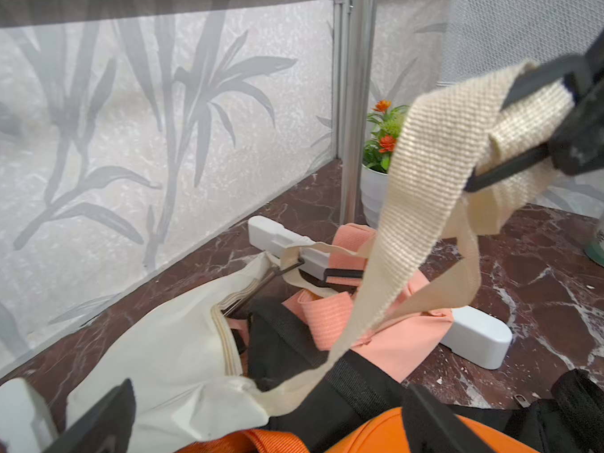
(1) Based on this photo, what's the distance between the black bag near (287,347) and the strap near (435,158), in meters? A rough figure will do. Tell me briefly.
Solution: The distance separating the black bag near (287,347) and the strap near (435,158) is roughly 0.22 meters.
(2) Based on this photo, what's the distance between pixel (159,272) and pixel (88,353), in meters? A rough figure will do. Tell me briefly.
Solution: The distance separating pixel (159,272) and pixel (88,353) is roughly 0.16 meters.
(3) Based on this photo, what's the distance between pixel (165,371) and pixel (481,445), in meters? A rough figure will do. Tell me briefly.
Solution: The distance separating pixel (165,371) and pixel (481,445) is roughly 0.26 meters.
(4) Based on this photo, what's the distance between pixel (364,73) and pixel (322,333), in meters? A rough figure will do. Tell me briefly.
Solution: The distance separating pixel (364,73) and pixel (322,333) is roughly 0.24 meters.
(5) Tell me the depth offset from the strap near (435,158) to pixel (364,73). Measure in meters. A rough figure will do. Tell me briefly.
Solution: The front-to-back separation from the strap near (435,158) back to pixel (364,73) is 0.21 meters.
(6) What's the camera's distance to the black bag near (287,347), in meters? A rough figure will do. Tell me briefly.
Solution: The z-distance from the camera to the black bag near (287,347) is 0.27 meters.
(7) What is the distance between the camera and pixel (426,430), in meters? A rough figure will do. Tell me briefly.
Solution: Relative to the camera, pixel (426,430) sits at a depth of 0.08 meters.
